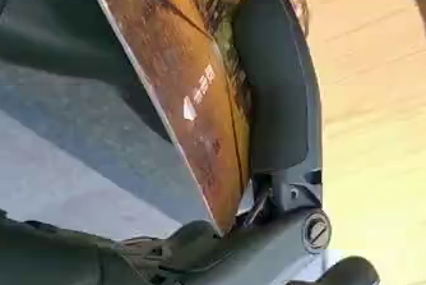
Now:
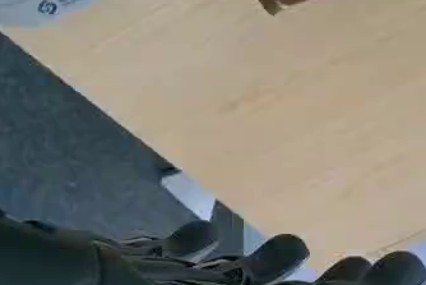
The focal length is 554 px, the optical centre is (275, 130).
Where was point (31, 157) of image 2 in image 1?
[89, 98]
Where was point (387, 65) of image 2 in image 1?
out of view
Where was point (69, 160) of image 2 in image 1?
[126, 104]
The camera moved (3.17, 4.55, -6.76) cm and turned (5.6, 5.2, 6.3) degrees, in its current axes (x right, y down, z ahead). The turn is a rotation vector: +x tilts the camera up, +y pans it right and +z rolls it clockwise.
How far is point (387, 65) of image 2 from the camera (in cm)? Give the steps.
In image 1: out of view, so can't triangulate
Depth ≈ 39.7 cm
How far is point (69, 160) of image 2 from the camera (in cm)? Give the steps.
In image 1: (126, 104)
Lens distortion: small
With the camera's turn undone = (126, 104) rotated by (-5.6, -5.2, -6.3) degrees = (71, 178)
Disparity in y = 178 − 160 = 18 px
Pixels from centre = 178 − 130 = 48 px
Depth = (focal length × move down − pixels from centre × move ahead) ÷ disparity = (554 × 4.55 − 48 × (-6.76)) ÷ 18 = (2520.7 − (-324.48)) ÷ 18 = 2845.18 ÷ 18 = 158.1 cm
